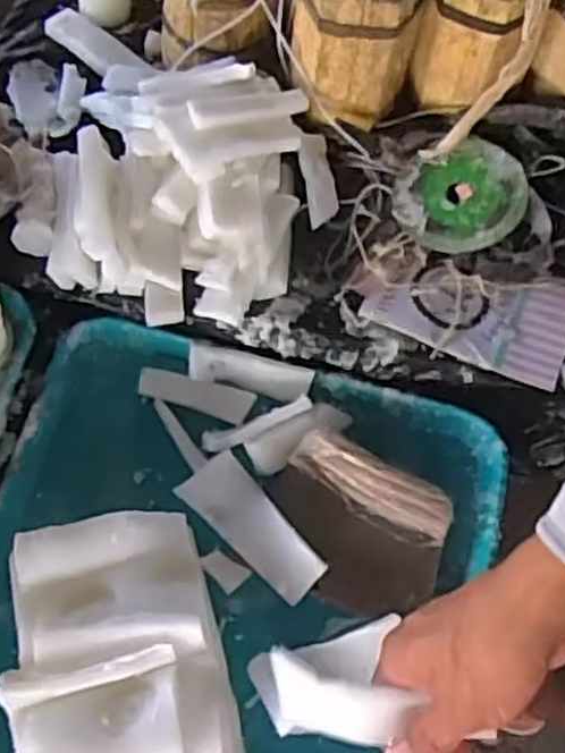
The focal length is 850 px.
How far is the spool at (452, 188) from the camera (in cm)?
63.6
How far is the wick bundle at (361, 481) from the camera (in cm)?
60.3
